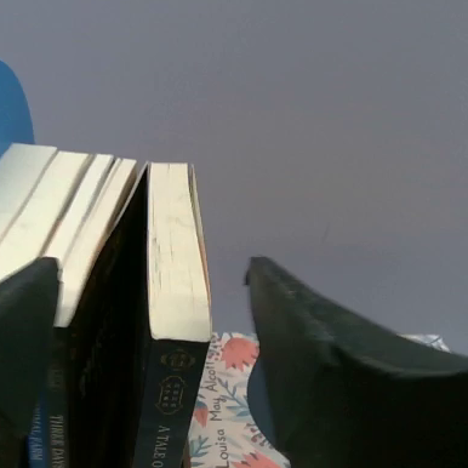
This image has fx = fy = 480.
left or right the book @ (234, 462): Right
